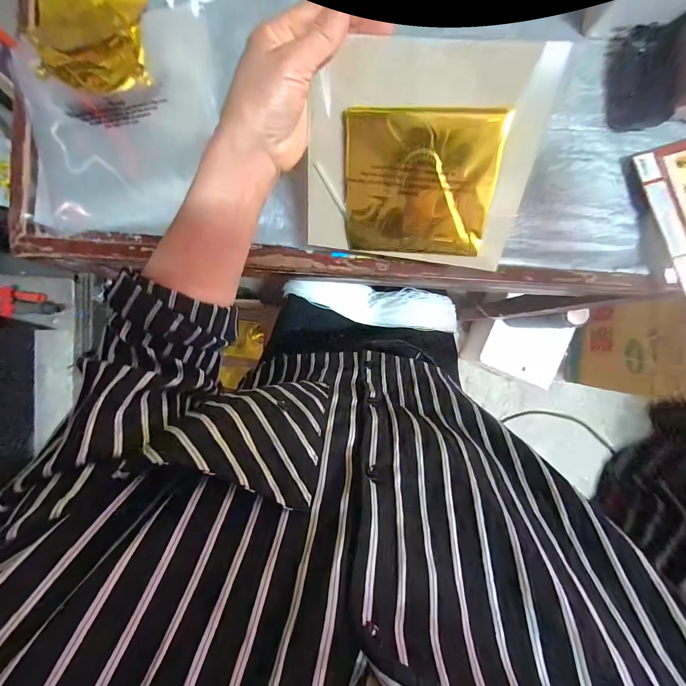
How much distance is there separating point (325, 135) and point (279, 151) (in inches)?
2.06

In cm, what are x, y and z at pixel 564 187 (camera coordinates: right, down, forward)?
(27.1, -19.0, 37.7)

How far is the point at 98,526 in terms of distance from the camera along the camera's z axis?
16.8 centimetres

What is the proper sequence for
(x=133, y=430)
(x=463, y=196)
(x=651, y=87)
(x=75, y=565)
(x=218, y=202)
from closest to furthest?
1. (x=75, y=565)
2. (x=133, y=430)
3. (x=218, y=202)
4. (x=463, y=196)
5. (x=651, y=87)

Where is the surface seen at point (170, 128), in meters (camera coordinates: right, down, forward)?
(-0.213, -0.266, 0.381)

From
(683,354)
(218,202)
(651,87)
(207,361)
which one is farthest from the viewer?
(683,354)

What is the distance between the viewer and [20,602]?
0.14 m

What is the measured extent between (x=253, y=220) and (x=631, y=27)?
0.50m

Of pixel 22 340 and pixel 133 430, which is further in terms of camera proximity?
pixel 22 340

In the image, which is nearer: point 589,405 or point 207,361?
point 207,361

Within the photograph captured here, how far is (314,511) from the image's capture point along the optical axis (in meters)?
0.19

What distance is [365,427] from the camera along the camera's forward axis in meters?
0.25

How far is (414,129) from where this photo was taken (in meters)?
0.26

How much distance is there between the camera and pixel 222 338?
30.2cm

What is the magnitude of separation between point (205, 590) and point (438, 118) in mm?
352

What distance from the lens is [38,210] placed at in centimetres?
36.8

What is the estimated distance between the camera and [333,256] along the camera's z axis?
1.233 feet

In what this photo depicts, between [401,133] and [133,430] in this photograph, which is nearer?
[133,430]

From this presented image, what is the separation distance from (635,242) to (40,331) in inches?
53.84

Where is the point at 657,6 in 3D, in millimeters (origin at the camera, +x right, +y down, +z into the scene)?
(353, -378, 346)

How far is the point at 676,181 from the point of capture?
14.30 inches

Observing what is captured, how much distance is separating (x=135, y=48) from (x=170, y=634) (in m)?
0.56

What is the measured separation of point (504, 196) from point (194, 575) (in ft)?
1.14
